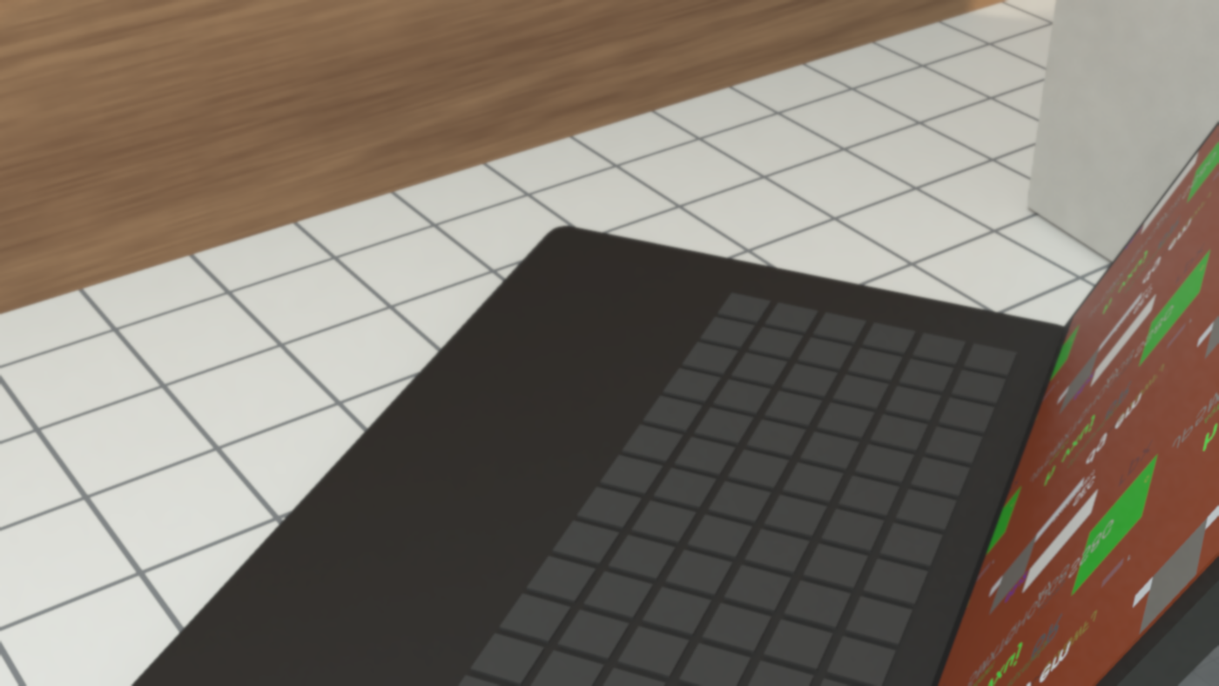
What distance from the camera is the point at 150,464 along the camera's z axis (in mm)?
602

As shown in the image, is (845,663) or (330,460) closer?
(845,663)

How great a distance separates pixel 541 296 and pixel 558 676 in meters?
0.211

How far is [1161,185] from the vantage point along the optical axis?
0.674 m

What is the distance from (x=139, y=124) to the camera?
0.684 m

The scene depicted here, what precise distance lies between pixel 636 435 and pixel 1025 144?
0.315 m

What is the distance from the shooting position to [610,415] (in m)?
0.600

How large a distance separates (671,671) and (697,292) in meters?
0.212

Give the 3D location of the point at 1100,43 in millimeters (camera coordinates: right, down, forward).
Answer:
(196, -120, 684)

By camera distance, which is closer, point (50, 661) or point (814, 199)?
point (50, 661)

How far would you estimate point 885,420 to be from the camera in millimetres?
595

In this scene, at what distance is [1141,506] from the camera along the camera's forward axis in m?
0.378

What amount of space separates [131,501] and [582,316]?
18.0 centimetres

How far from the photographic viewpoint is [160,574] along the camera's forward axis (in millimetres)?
553

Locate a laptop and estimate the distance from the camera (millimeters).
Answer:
(764, 487), 565 millimeters

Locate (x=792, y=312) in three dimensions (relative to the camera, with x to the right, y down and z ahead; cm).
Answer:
(7.0, -1.1, 65.5)

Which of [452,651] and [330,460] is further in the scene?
[330,460]

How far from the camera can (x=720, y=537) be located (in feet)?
1.779
